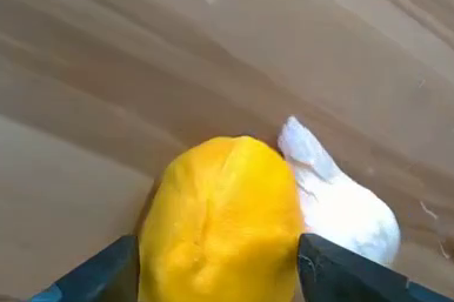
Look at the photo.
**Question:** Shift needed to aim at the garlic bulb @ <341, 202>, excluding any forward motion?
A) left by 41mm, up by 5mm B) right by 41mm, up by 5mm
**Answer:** B

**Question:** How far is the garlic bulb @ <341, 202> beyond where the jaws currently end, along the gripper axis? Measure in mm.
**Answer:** 23mm

